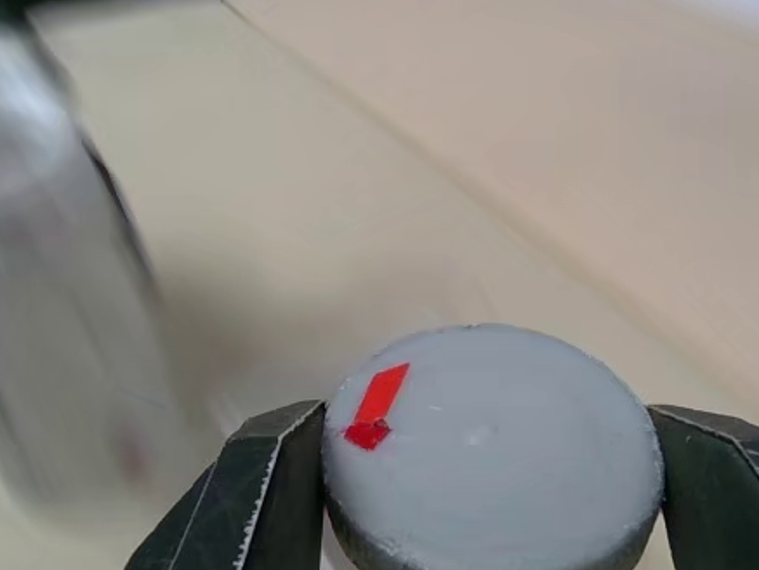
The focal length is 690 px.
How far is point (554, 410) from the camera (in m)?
0.096
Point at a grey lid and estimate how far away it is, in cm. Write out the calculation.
Pixel: (499, 504)
Endpoints: (325, 475), (662, 475)
Apparent span = 662 − 325 = 337 px
True span ≈ 4.4 cm
Depth = focal length × true span ÷ apparent span = 690 × 4.4 ÷ 337 = 9.0 cm
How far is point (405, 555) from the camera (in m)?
0.080
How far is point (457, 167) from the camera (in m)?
0.425
